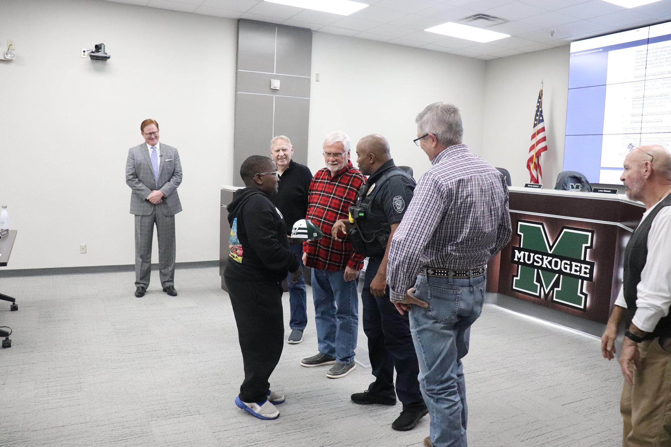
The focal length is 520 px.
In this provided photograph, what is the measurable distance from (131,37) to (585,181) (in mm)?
5370

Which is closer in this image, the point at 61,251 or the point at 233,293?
the point at 233,293

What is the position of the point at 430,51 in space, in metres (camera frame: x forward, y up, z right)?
(8.35, 2.76, 1.52)

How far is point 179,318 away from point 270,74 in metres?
3.78

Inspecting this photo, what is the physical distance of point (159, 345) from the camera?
373cm

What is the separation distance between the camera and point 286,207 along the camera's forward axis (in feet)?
11.9

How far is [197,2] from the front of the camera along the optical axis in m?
5.98

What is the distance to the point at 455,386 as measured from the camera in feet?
6.59

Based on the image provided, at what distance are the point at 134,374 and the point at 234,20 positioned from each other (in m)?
5.00

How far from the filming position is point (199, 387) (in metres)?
3.03

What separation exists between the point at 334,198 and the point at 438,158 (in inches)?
47.1

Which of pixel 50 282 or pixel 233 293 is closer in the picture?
pixel 233 293

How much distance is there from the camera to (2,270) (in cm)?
571

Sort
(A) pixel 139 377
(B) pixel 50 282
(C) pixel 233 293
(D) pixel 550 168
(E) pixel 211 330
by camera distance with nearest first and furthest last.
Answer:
(C) pixel 233 293, (A) pixel 139 377, (E) pixel 211 330, (B) pixel 50 282, (D) pixel 550 168

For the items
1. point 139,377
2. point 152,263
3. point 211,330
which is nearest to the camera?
point 139,377

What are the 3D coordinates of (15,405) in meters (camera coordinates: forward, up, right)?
(2.71, -0.95, -1.67)

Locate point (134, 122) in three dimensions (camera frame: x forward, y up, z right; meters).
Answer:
(6.24, 1.22, -2.41)

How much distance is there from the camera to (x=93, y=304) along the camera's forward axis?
4.78m

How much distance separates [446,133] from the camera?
1996 millimetres

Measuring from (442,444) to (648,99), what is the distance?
6.06 meters

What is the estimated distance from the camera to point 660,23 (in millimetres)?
6297

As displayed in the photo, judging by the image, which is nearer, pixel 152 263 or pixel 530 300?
pixel 530 300

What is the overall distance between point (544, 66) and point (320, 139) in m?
3.62
